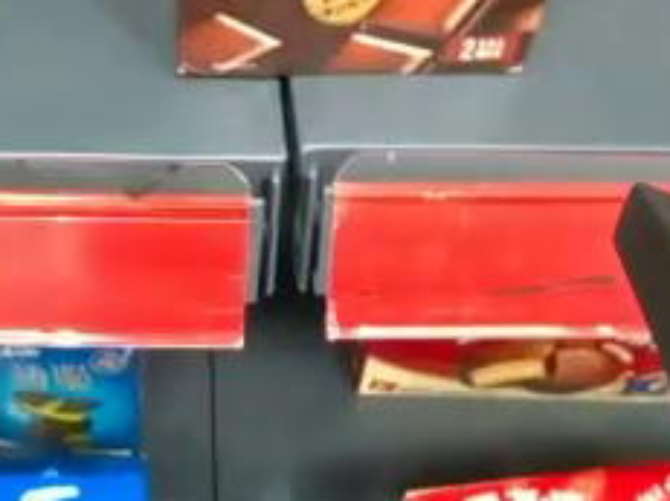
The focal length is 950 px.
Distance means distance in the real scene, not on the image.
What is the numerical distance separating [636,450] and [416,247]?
47.6cm

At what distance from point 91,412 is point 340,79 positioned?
1.208ft

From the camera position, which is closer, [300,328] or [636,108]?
[636,108]

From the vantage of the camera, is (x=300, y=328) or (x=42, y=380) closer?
(x=42, y=380)

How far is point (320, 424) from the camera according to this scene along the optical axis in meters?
0.641

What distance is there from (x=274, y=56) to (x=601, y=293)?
10.2cm

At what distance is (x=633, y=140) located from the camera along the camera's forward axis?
244mm

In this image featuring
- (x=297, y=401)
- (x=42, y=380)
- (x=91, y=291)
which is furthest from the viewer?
(x=297, y=401)

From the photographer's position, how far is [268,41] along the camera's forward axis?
23.4 cm

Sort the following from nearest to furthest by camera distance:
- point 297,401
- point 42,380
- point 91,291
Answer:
point 91,291, point 42,380, point 297,401

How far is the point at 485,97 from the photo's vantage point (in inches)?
9.71

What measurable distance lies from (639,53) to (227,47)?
0.364 feet

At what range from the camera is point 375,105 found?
240 mm

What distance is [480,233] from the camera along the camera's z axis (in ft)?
0.778

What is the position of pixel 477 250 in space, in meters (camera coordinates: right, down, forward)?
(0.034, 0.000, 0.240)

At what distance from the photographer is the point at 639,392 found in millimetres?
676

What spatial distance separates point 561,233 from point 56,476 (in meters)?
0.310

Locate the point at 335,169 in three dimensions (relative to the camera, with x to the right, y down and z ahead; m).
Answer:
(-0.001, -0.020, 0.232)

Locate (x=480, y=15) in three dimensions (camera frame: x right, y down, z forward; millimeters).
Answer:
(34, -57, 236)

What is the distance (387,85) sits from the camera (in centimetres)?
24.5

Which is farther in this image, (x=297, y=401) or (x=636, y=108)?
(x=297, y=401)

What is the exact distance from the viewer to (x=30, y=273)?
22.7 centimetres

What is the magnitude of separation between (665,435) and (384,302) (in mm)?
484
